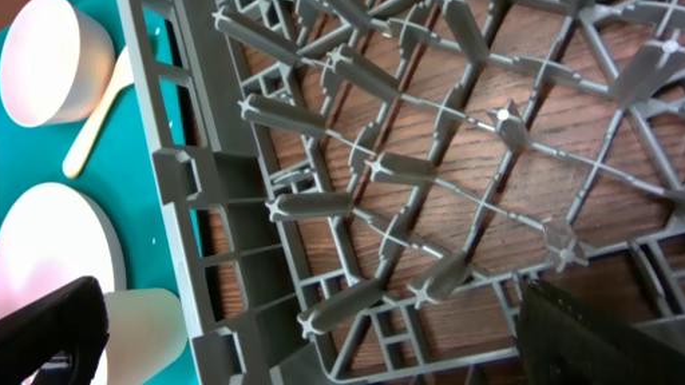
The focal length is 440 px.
What's the z-distance of the white bowl at 56,59 from the camera? Round it. Say it as you would aloud.
thirty-eight centimetres

How far left or right of the fingertips is the white bowl at 56,59? Round it. Say it as you would aloud.
left by twenty-three centimetres

